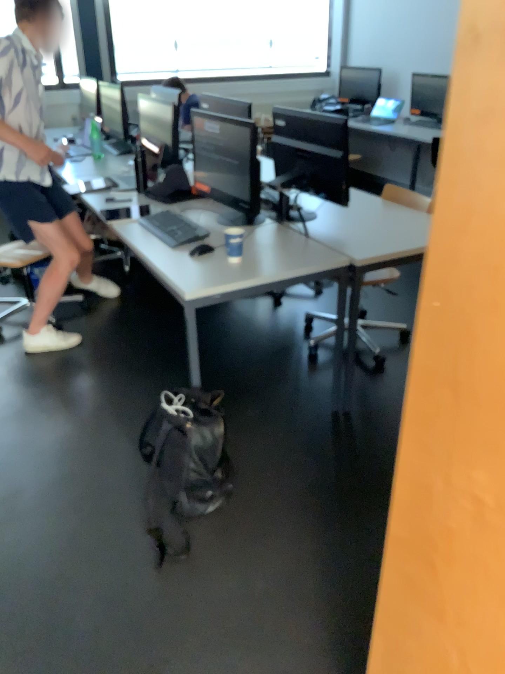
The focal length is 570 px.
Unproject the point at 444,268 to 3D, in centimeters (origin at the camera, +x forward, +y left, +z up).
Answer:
(66, -22, 7)

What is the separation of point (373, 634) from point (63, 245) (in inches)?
95.1

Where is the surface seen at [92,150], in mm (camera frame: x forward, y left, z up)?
(4008, 1125, 1267)

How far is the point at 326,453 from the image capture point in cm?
232

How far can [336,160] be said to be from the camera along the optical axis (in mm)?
2639

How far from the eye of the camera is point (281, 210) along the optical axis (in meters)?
2.68

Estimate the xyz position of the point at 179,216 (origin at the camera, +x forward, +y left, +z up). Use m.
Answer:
(2.79, 0.36, 0.56)

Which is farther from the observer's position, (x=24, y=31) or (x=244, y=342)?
(x=244, y=342)

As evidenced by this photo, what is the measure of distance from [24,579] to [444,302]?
5.50ft

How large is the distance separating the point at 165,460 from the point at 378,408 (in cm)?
107

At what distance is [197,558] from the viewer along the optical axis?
1.86m

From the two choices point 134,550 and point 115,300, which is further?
point 115,300

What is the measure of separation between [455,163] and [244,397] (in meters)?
2.15

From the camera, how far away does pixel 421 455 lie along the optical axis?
78cm

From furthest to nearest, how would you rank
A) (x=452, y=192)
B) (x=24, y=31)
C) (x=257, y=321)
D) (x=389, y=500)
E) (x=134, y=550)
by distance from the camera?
1. (x=257, y=321)
2. (x=24, y=31)
3. (x=134, y=550)
4. (x=389, y=500)
5. (x=452, y=192)

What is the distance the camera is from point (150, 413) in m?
2.12

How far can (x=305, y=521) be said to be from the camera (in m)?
1.99

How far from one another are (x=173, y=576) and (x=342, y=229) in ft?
5.33

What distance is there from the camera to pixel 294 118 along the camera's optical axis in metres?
2.69

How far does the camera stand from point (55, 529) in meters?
1.97

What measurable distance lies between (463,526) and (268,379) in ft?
6.92

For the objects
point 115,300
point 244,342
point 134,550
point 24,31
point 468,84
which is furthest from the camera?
point 115,300

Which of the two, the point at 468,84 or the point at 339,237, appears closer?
the point at 468,84
